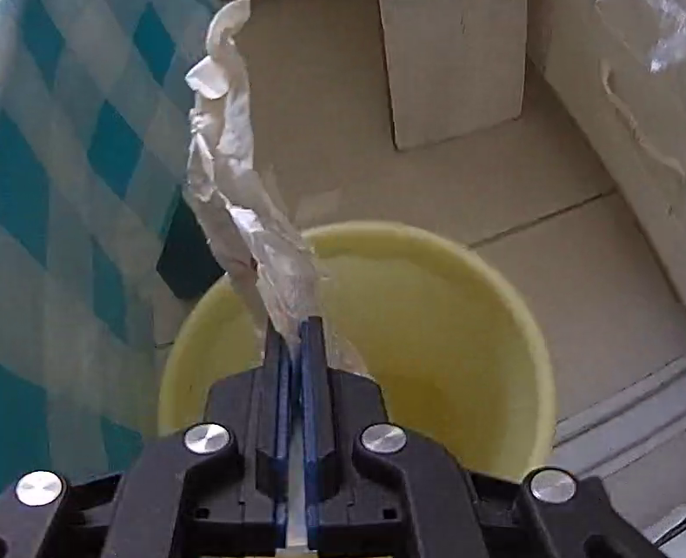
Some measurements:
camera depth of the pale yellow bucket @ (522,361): 28.3 centimeters
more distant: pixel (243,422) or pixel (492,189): Pixel (492,189)
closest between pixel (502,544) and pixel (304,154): Pixel (502,544)
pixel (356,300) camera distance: 36.0 centimeters
